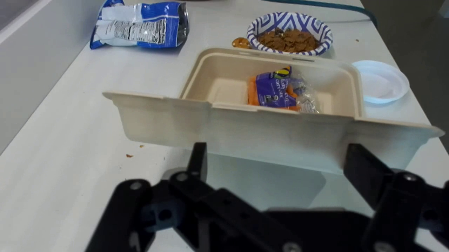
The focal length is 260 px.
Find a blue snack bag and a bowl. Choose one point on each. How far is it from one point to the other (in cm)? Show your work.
Blue snack bag: at (142, 25), depth ≈ 47.7 cm
Bowl: at (286, 20), depth ≈ 50.5 cm
Difference across the image ≈ 27.3 cm
Depth difference = 50.5 − 47.7 = 2.8 cm
Total distance = √(difference across the image² + depth difference²) = √(27.3² + 2.8²) = 27.4 cm
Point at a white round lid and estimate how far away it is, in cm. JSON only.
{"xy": [386, 84], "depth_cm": 41.6}
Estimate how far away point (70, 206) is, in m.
0.292
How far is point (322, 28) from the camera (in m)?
0.473
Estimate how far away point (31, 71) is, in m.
0.377
